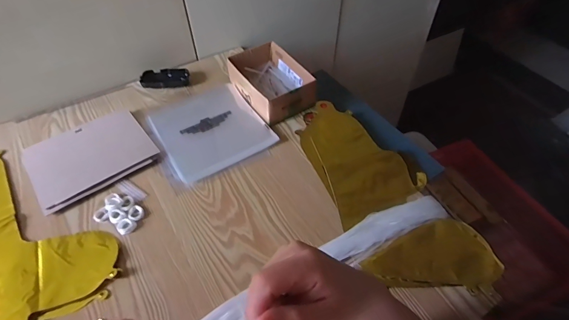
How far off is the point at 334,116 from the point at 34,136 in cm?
63.6

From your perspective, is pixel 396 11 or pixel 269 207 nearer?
pixel 269 207

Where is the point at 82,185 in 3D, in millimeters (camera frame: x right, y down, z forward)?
(-372, 47, 621)

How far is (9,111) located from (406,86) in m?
1.588

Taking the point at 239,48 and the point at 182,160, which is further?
the point at 239,48

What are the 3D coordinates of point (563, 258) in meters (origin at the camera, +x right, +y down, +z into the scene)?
(0.780, 0.275, 0.945)

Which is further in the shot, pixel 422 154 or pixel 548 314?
pixel 548 314

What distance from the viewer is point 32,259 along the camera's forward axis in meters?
0.537

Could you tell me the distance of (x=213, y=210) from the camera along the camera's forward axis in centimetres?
59.9

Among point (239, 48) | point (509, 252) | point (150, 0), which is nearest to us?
point (150, 0)

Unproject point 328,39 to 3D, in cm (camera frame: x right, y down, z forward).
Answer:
(14.2, -38.6, 108.3)

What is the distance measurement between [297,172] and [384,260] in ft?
0.735

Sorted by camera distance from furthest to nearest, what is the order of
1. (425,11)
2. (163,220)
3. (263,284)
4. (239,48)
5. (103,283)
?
(425,11)
(239,48)
(163,220)
(103,283)
(263,284)

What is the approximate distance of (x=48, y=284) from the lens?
510 millimetres

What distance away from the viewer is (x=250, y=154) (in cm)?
68.4

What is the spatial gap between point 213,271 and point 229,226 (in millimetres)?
79

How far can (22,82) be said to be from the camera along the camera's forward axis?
695 millimetres

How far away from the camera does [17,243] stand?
552mm

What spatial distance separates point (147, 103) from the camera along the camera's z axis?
0.772 metres

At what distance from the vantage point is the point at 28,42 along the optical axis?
2.176 feet

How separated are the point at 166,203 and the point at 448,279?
0.484 meters

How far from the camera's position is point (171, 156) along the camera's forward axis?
2.198 feet

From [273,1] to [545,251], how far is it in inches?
41.67
